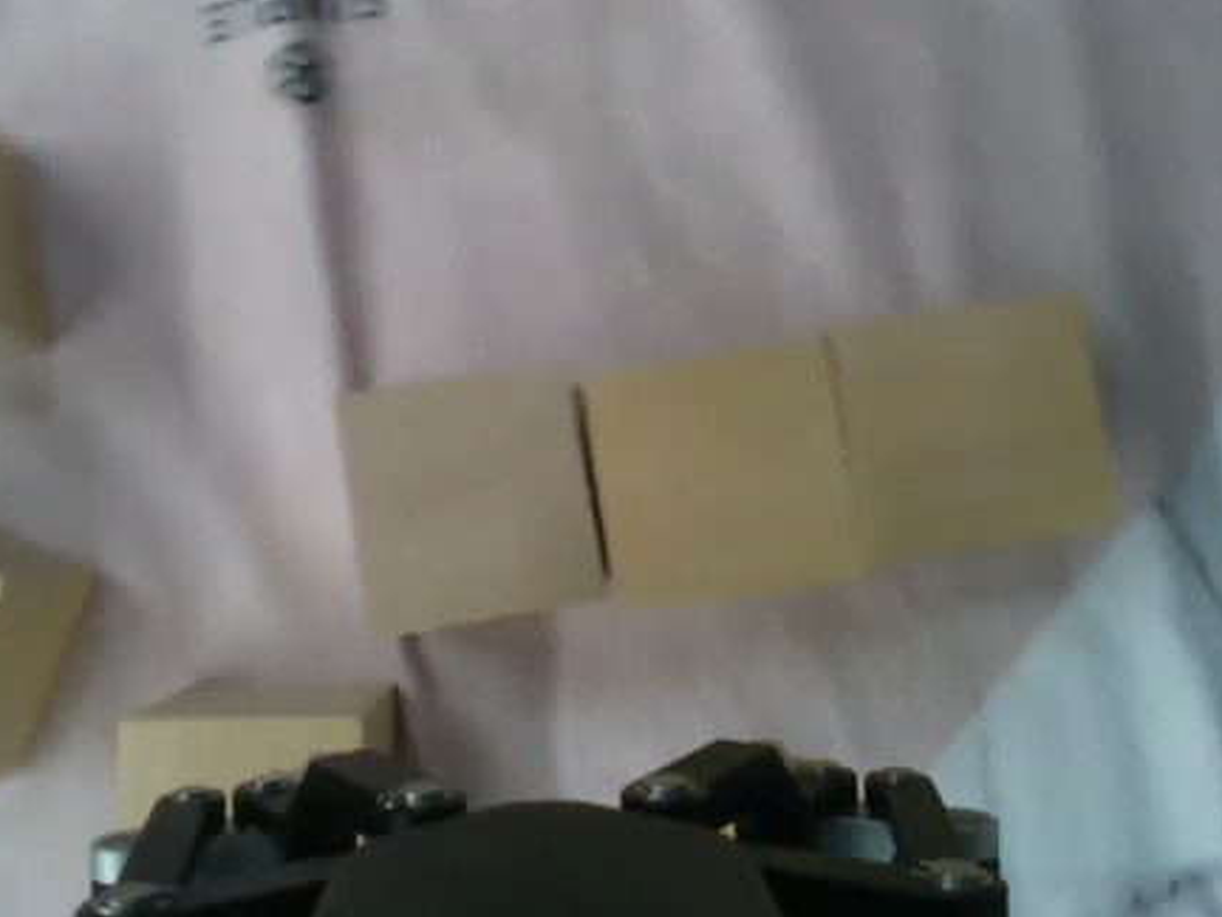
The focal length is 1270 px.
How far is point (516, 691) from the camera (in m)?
0.36
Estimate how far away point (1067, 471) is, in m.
0.31
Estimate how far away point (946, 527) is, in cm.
30.6
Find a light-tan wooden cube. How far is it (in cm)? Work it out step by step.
Location: (227, 731)
Opposite edges: (119, 769), (391, 690)
Apparent span = √((391 − 119)² + (769 − 690)²) = 283 px
Actual span ≈ 7.0 cm
Depth = focal length × actual span / apparent span = 1270 × 7.0 / 283 = 31.4 cm
